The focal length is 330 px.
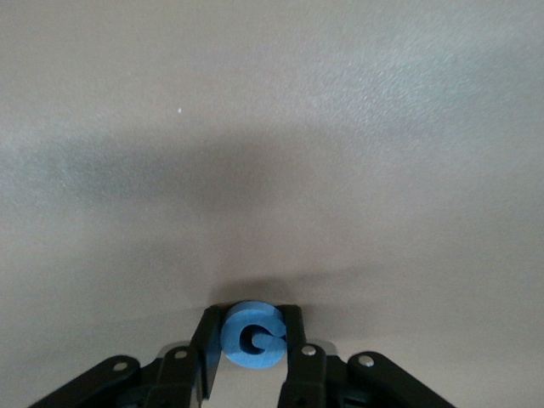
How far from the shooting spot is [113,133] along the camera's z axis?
0.452ft

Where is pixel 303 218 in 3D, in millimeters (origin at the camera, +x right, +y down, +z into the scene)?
(13, 6, 146)

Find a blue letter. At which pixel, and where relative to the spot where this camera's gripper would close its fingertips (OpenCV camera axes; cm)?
(252, 335), offset (0.1, 0.0, -1.3)

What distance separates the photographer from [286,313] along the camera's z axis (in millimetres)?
149

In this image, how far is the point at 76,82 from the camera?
0.133 m

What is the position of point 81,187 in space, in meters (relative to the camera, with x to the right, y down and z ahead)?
(-0.084, -0.008, 0.143)

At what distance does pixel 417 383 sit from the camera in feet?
0.317

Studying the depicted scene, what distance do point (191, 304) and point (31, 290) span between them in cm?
7.5

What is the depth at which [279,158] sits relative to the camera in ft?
0.459

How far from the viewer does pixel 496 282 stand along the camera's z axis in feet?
0.500

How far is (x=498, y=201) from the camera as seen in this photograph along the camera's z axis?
5.67 inches

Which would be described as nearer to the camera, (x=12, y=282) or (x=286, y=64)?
(x=286, y=64)

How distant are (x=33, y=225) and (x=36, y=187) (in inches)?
0.70

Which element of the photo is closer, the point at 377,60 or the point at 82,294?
the point at 377,60

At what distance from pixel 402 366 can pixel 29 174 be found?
7.67 inches

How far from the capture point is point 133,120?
0.448 feet

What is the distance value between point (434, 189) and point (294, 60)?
0.081 meters
